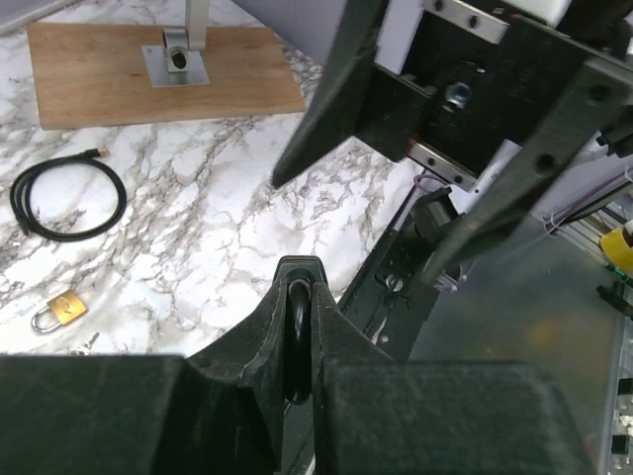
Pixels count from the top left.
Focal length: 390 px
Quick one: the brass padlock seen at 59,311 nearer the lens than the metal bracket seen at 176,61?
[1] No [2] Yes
[2] Yes
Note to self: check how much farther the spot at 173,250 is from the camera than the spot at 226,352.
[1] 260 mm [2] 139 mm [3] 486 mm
[3] 486 mm
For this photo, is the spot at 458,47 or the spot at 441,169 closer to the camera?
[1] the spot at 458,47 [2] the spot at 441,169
[1] the spot at 458,47
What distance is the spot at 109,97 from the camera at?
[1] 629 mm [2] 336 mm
[1] 629 mm
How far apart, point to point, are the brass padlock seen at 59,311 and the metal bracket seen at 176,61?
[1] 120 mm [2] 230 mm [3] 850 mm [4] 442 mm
[4] 442 mm
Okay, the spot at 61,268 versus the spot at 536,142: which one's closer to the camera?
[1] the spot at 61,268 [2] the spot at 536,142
[2] the spot at 536,142
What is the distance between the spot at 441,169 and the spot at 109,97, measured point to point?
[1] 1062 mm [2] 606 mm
[2] 606 mm
